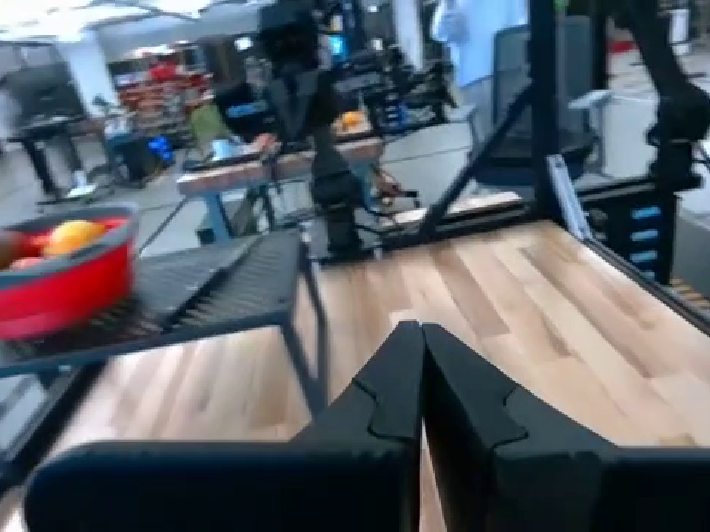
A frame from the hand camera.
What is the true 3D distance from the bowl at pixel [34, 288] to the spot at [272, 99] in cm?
28 cm.
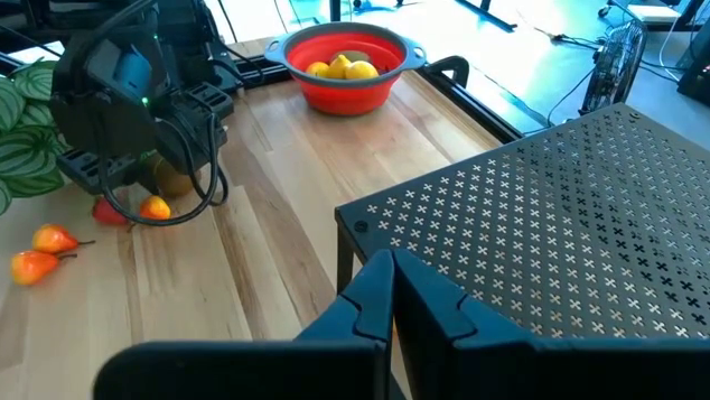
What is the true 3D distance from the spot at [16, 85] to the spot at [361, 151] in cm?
39 cm.
